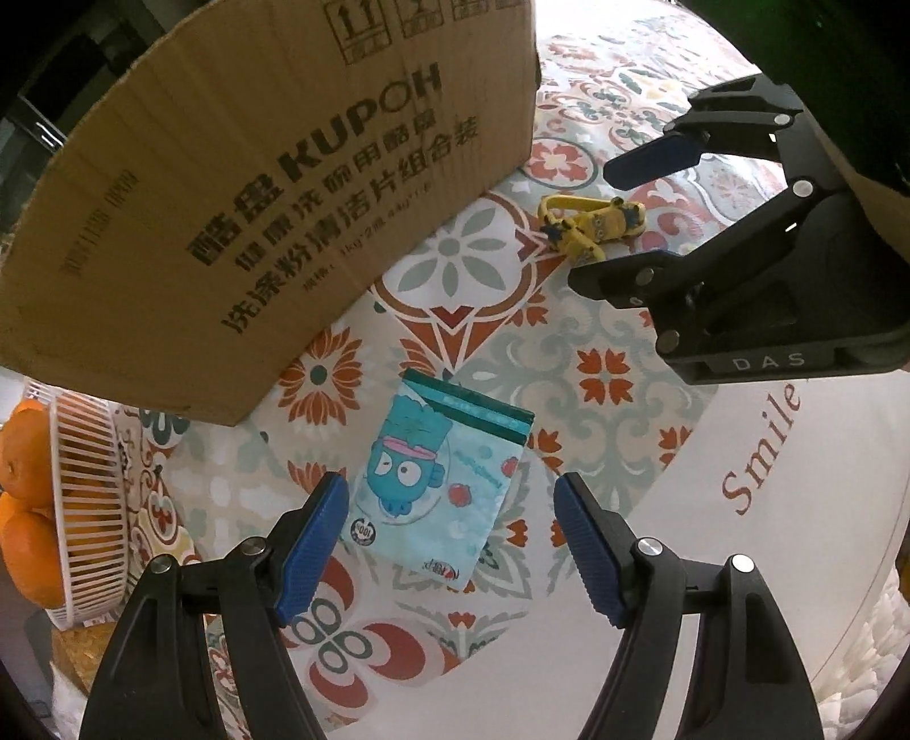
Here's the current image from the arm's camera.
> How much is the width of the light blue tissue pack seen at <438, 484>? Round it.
5 centimeters
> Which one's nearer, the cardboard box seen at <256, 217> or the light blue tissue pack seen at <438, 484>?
the cardboard box
